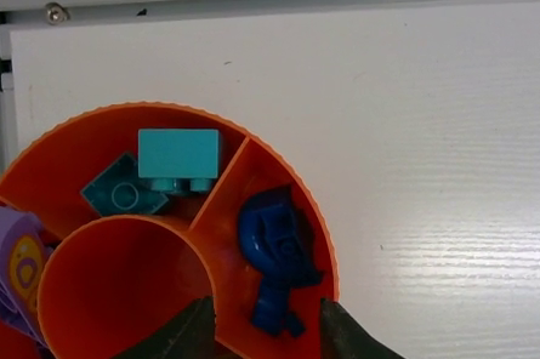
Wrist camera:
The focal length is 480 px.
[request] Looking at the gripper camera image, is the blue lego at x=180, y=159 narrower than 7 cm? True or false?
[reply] True.
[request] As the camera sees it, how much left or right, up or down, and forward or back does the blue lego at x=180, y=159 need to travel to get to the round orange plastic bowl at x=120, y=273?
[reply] Left by 3.6 cm / down by 4.6 cm / forward by 3.7 cm.
